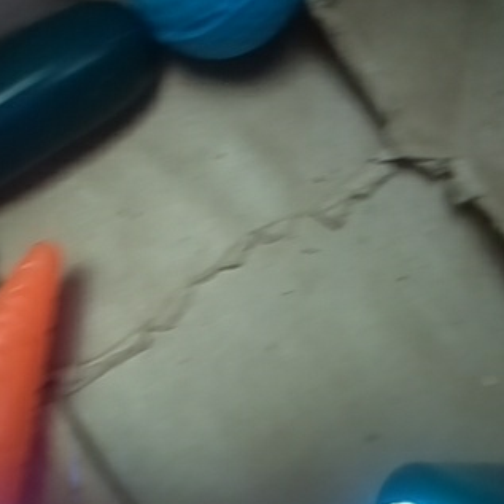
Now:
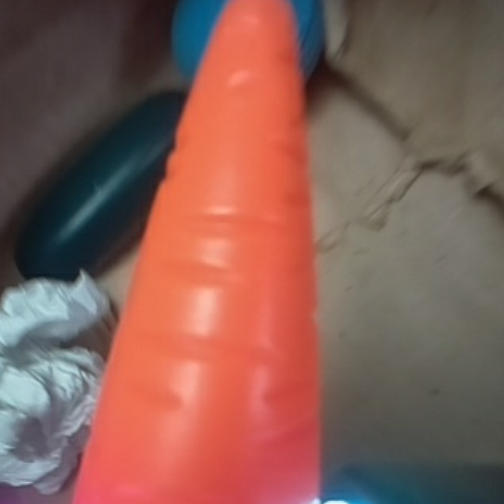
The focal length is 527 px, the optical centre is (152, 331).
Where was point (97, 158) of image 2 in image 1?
[3, 62]
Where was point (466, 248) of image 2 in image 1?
[434, 272]
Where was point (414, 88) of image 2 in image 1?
[403, 70]
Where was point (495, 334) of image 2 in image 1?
[453, 382]
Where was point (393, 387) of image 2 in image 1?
[321, 427]
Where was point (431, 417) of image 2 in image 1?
[362, 473]
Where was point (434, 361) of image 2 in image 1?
[377, 403]
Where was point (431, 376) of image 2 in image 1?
[370, 420]
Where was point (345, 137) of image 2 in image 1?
[314, 113]
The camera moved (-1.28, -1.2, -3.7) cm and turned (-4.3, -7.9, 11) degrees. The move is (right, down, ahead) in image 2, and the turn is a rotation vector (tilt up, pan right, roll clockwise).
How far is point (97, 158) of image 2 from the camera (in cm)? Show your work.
Match in image 1: (3, 62)
Lens distortion: too large to triangulate
Depth ≈ 14.8 cm
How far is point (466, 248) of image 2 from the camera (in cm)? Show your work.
Match in image 1: (434, 272)
Lens distortion: too large to triangulate
Depth ≈ 14.0 cm
